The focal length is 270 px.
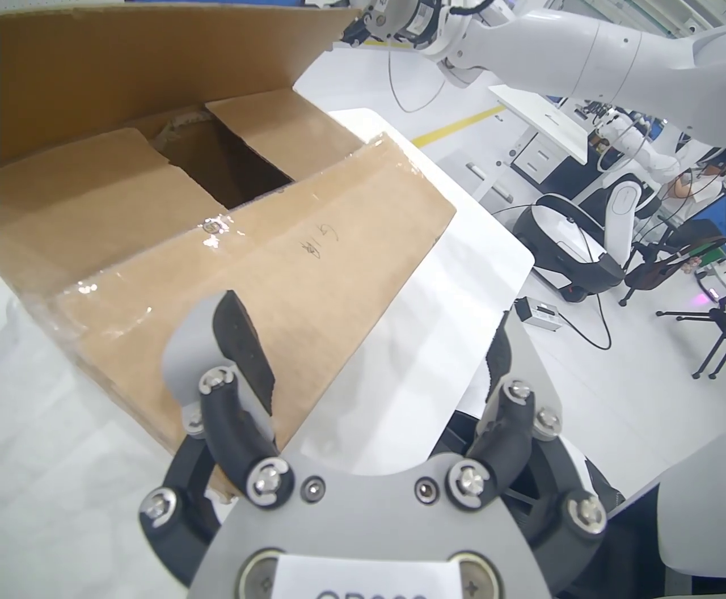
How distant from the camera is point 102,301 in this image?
118mm

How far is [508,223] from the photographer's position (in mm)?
1961

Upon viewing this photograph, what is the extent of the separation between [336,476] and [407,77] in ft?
12.27

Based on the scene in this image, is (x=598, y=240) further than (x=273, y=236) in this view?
Yes

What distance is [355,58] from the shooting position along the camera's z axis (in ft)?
8.48

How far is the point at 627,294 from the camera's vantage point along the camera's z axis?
6.999ft

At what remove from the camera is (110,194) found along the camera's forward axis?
16.4 cm

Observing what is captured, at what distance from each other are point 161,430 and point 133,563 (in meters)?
0.20

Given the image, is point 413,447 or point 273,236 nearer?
point 273,236

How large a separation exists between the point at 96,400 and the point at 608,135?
79.91 inches

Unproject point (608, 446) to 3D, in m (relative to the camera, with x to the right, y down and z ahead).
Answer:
(1.169, 0.715, 1.229)

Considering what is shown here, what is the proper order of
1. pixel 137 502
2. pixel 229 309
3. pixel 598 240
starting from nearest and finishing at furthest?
pixel 229 309 → pixel 137 502 → pixel 598 240

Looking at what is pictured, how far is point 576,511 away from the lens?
2.41 inches

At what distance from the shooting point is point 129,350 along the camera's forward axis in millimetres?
114

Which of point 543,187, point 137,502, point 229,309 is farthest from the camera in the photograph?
point 543,187

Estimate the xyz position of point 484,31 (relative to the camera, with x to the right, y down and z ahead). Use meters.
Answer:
(0.127, -0.296, 0.276)

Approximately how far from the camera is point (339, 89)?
83.44 inches

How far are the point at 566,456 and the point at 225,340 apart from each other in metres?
0.11

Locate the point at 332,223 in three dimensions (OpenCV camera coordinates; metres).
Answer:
(-0.028, -0.060, 0.211)

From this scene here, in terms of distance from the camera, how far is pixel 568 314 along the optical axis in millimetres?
1670

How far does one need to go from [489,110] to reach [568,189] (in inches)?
72.50

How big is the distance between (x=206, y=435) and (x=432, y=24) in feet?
1.34

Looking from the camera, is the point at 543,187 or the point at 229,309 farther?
the point at 543,187
